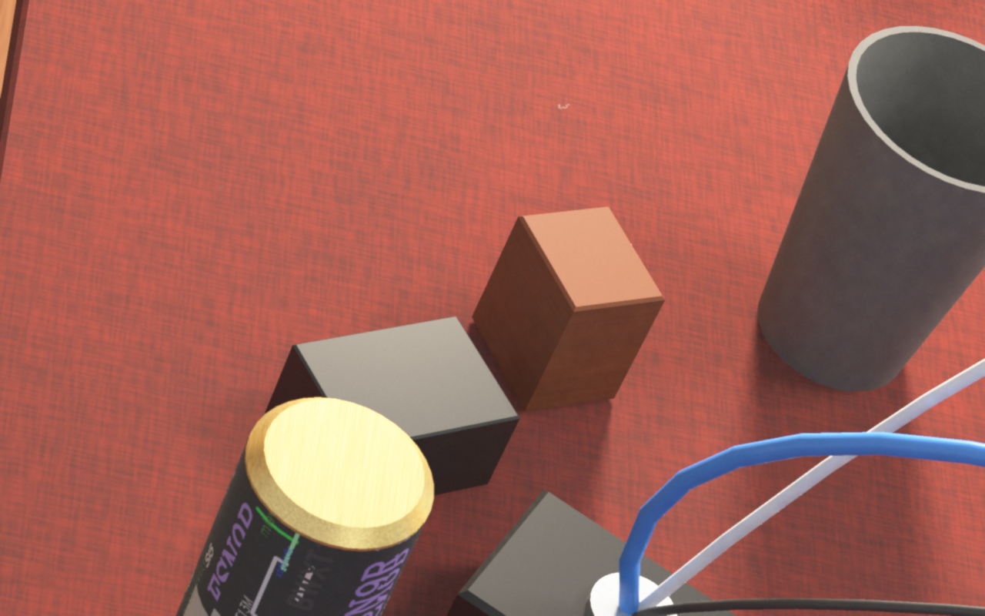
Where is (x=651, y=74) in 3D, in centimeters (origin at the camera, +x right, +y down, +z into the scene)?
(6.1, -9.0, 126.3)

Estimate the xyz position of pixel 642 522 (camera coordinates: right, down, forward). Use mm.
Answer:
(45, 64, 974)

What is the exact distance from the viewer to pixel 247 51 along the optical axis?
3.922 ft

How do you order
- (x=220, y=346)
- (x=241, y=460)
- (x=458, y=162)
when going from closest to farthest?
(x=241, y=460)
(x=220, y=346)
(x=458, y=162)

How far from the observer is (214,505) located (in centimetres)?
103.9

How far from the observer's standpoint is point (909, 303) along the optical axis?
113.4cm

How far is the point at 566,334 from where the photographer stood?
1.086 meters

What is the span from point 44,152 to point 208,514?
0.530 ft

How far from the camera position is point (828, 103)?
1.286m

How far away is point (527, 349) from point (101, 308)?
0.144 m

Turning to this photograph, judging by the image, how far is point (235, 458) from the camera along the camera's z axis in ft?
3.463

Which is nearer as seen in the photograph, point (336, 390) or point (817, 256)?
point (336, 390)

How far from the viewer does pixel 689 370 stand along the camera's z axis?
1154 millimetres

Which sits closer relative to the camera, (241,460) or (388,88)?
(241,460)

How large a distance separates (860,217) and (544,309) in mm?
114

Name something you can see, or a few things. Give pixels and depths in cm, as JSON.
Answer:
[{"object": "block", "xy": [567, 308], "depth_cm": 108.1}]

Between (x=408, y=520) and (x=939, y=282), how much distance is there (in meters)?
0.312

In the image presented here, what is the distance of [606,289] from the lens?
42.86 inches
